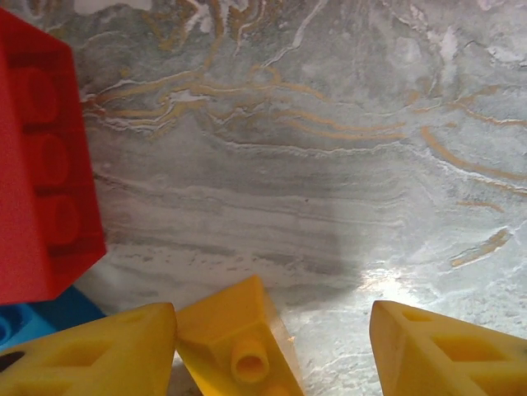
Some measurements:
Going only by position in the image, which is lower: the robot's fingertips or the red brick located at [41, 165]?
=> The robot's fingertips.
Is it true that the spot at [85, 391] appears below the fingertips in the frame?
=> Yes.
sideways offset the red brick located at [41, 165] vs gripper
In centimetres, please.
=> Left: 5.6 centimetres.
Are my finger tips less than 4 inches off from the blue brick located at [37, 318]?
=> Yes.
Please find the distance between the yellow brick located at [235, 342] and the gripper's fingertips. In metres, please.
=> 0.013 metres.
